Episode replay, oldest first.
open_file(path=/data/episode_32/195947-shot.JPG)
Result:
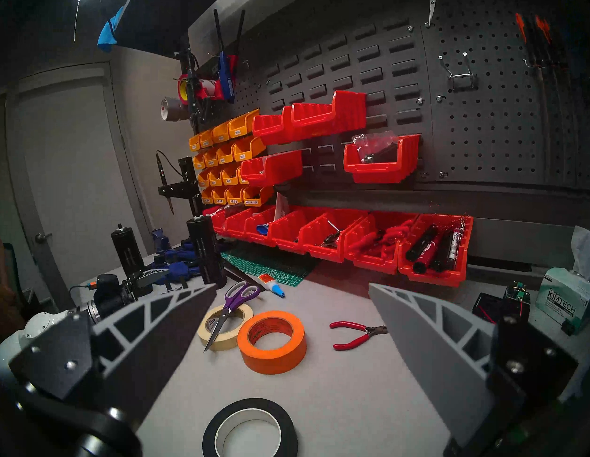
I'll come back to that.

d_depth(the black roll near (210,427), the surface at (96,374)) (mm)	198
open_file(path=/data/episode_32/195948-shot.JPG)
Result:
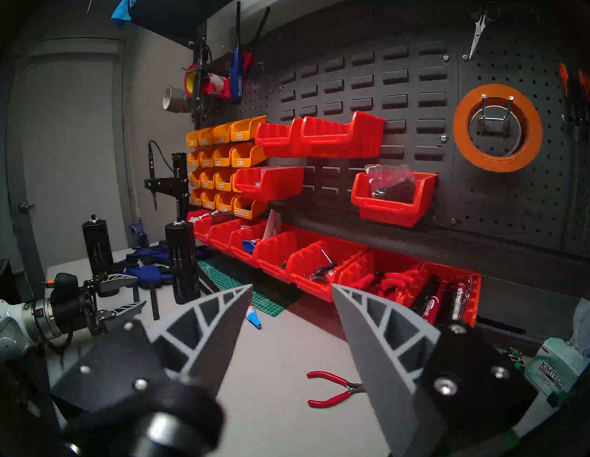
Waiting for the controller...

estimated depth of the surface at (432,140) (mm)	404
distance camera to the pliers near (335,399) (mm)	307
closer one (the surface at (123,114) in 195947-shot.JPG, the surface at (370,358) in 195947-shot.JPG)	surface at (370,358) in 195947-shot.JPG
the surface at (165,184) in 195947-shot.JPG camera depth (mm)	819
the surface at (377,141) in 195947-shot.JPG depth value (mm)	422
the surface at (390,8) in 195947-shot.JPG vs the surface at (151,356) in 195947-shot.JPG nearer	surface at (151,356) in 195947-shot.JPG
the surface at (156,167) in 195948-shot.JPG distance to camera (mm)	1627
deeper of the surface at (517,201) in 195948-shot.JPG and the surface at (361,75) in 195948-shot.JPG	surface at (361,75) in 195948-shot.JPG
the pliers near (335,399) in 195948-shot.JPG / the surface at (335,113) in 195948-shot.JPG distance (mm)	564
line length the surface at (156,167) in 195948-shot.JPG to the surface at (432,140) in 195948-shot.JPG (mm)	1818
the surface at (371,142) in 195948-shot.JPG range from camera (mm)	416
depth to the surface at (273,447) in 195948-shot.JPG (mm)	244
